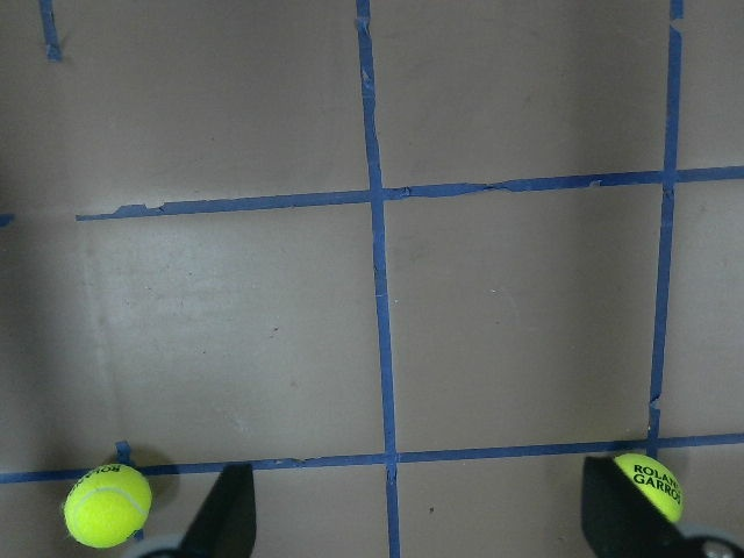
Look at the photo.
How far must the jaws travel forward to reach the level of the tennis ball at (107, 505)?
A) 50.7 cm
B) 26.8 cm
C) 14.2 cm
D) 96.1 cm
B
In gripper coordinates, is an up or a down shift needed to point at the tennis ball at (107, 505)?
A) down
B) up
A
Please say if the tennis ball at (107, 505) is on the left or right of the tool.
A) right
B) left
B
